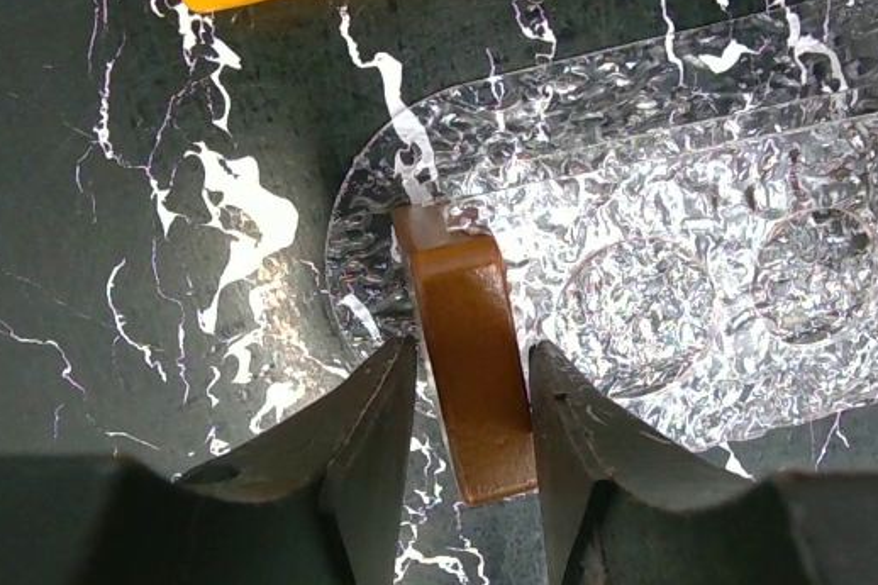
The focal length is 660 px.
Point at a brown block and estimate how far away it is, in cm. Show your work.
Pixel: (455, 267)
Edges: (429, 358), (514, 337)
Size in the image = sqrt((514 - 429)**2 + (358 - 337)**2) = 88 px
Physical size ~ 2.0 cm
Distance = focal length * physical size / size in the image = 660 * 2.0 / 88 = 15.0 cm
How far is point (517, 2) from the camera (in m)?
0.20
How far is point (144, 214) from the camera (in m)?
0.20
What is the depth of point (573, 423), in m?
0.10
